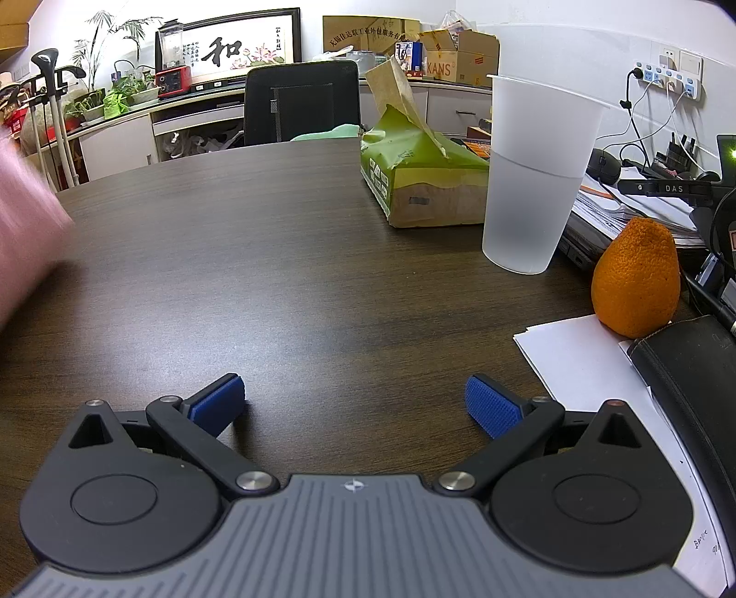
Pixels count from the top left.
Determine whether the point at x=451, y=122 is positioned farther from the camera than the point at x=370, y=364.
Yes.
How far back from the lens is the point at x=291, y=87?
It's 108.4 cm away.
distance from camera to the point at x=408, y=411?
About 14.4 cm from the camera.
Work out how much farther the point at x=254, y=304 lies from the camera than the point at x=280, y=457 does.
7.4 cm.
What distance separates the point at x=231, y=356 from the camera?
Looks like 16.7 cm.
